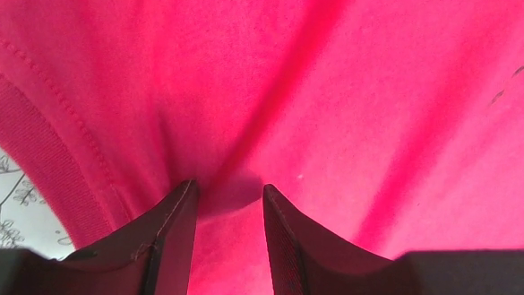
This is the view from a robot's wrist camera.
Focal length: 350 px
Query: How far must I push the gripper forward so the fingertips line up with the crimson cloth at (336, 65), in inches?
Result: 1.3 inches
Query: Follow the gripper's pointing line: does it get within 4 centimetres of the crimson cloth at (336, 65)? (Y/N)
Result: N
